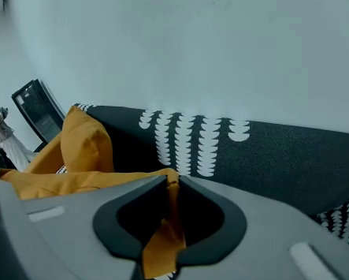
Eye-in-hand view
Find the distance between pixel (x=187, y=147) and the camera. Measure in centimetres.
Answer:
About 30.8 centimetres
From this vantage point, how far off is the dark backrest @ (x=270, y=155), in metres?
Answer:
About 0.222 metres
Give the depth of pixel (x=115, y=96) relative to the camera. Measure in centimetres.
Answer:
About 42.5 centimetres
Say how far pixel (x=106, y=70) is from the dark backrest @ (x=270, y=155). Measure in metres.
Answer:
About 0.550 metres
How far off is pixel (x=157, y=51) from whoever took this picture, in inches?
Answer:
About 9.0 inches
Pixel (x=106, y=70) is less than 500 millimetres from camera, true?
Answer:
Yes
